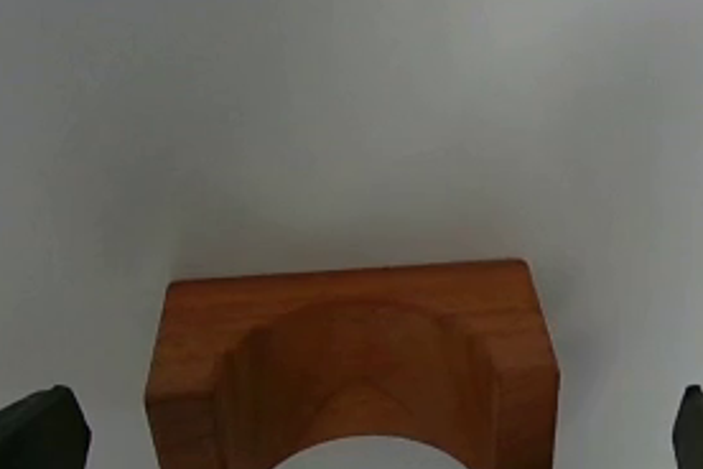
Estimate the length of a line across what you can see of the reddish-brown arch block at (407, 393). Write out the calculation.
Physical size ~ 5.9 cm
Opposite edges: (149, 410), (555, 384)
Size in the image = sqrt((555 - 149)**2 + (410 - 384)**2) = 407 px
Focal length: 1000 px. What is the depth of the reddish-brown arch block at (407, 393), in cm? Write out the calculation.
Depth = focal length * physical size / size in the image = 1000 * 5.9 / 407 = 14.5 cm
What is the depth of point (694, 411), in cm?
14.5
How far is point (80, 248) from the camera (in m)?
0.158
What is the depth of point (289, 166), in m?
0.153
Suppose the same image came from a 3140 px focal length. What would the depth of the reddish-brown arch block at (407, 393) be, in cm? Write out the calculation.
Depth = focal length * physical size / size in the image = 3140 * 5.9 / 407 = 45.5 cm
